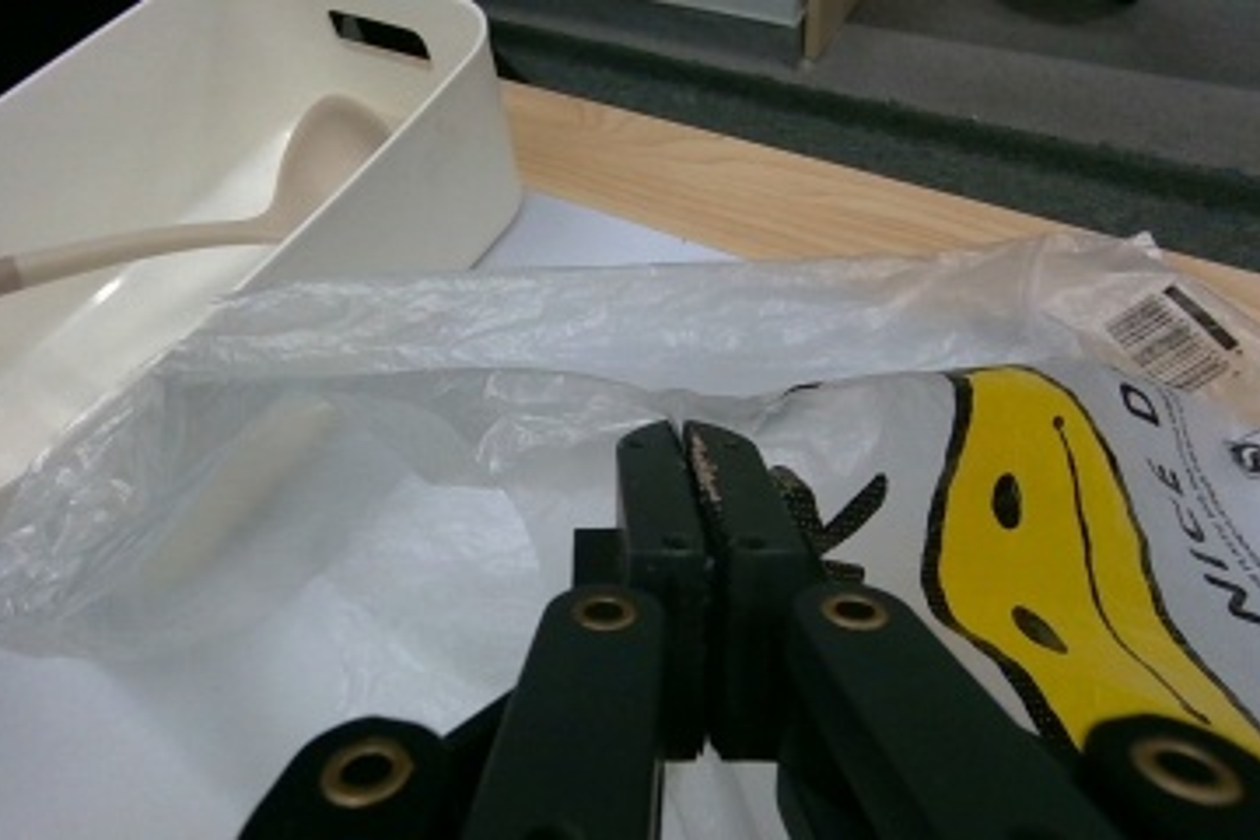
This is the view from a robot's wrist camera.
Operator: please estimate depth for the barcode label
I need it in cm. Answer in a sentence.
Robot: The image puts the barcode label at a depth of 28 cm.
Operator: The plastic bag and the spoon: which of them is farther from the lens? Answer in a sentence.
Robot: Ranking the plastic bag and the spoon by depth, the farther comes out as the spoon.
Operator: How wide is the barcode label, for grasping purposes? I need it in cm. Answer in a sentence.
Robot: The real-world width of the barcode label is close to 4 cm.
